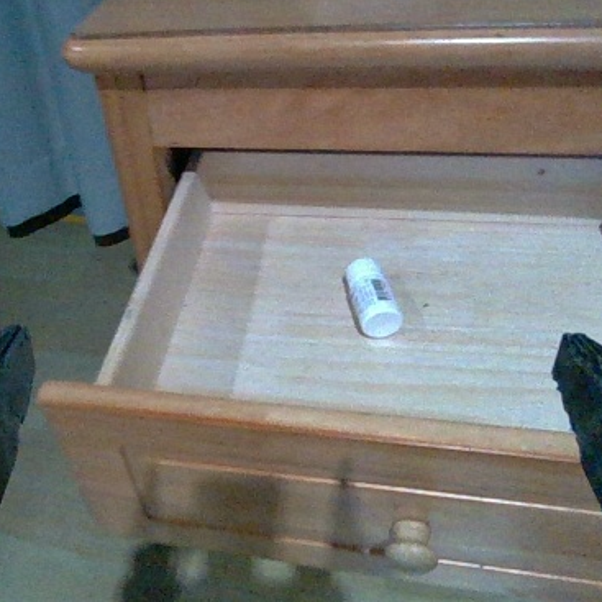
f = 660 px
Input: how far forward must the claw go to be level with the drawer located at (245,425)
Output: 140 mm
